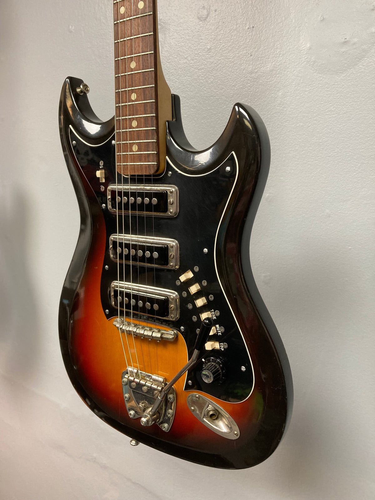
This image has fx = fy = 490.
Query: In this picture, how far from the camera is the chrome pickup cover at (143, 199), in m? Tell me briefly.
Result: Approximately 0.565 meters.
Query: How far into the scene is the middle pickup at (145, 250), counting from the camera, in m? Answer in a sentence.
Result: The depth is 0.570 meters.
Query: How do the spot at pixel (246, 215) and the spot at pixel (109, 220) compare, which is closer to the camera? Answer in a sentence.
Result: It's the spot at pixel (246, 215).
